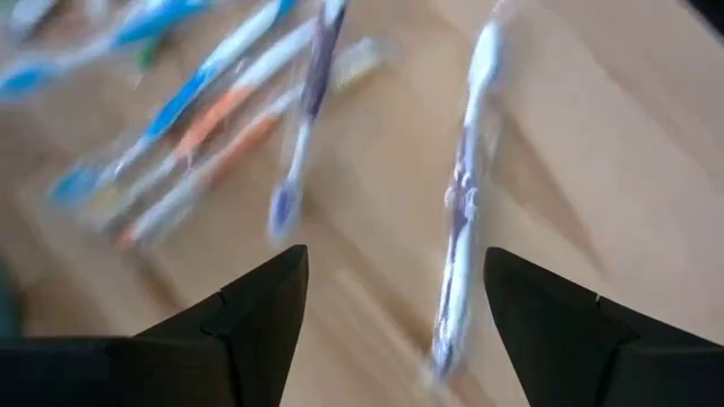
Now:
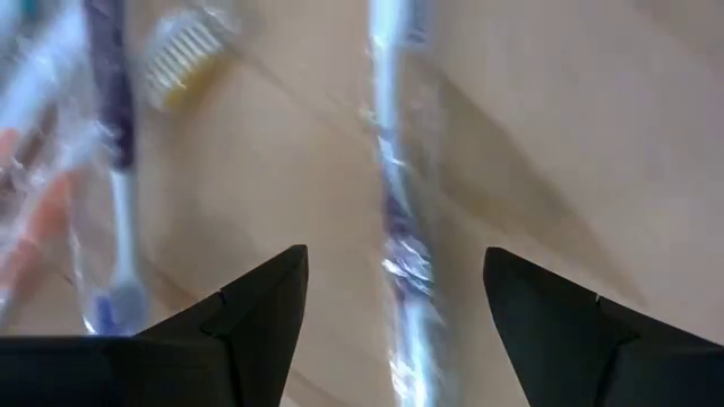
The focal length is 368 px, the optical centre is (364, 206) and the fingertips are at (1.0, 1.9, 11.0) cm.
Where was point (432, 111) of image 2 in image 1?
[495, 130]
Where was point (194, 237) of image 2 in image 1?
[330, 171]
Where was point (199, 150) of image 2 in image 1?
[347, 122]
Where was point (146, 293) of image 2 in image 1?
[298, 197]
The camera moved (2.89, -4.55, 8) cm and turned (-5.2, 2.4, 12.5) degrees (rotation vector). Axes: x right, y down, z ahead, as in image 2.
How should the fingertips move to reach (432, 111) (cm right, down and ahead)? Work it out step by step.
Match in image 1: (495, 130)
Lens distortion: small
With the camera's turn undone = (495, 130) rotated by (5.2, -2.4, -12.5) degrees = (458, 70)
Parallax in y = 70 - 111 = -41 px
Pixels from centre = 70 - 206 = -136 px
Depth = (focal length * move down - pixels from centre * move ahead) / parallax = (368 * (-4.55) - (-136) * 8) / (-41) = (-1674.4 - (-1088)) / (-41) = -586.4 / (-41) = 14.3 cm
Right of the camera = (x - centre x) * depth / focal length = (432 - 364) * 14.3 / 368 = 2.6 cm
Down from the camera = (y - centre y) * depth / focal length = (111 - 206) * 14.3 / 368 = -3.7 cm
From the fingertips = (right, down, depth) - fingertips = (2.6, -3.7, 14.3) - (1.0, 1.9, 11.0) = (1.6, -5.6, 3.3) cm
Between the fingers? no
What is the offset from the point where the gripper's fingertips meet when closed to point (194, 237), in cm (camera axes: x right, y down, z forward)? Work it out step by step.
Match in image 1: (330, 171)
Lens distortion: small
With the camera's turn undone = (330, 171) rotated by (5.2, -2.4, -12.5) degrees = (303, 147)
Parallax in x = 303 - 194 = 109 px
Pixels from centre = 303 - 364 = -61 px
Depth = (focal length * move right - pixels from centre * move ahead) / parallax = (368 * 2.89 - (-61) * 8) / 109 = (1063.52 - (-488)) / 109 = 1551.52 / 109 = 14.2 cm
Right of the camera = (x - centre x) * depth / focal length = (194 - 364) * 14.2 / 368 = -6.6 cm
Down from the camera = (y - centre y) * depth / focal length = (237 - 206) * 14.2 / 368 = 1.2 cm
From the fingertips = (right, down, depth) - fingertips = (-6.6, 1.2, 14.2) - (1.0, 1.9, 11.0) = (-7.6, -0.7, 3.2) cm
Between the fingers? no
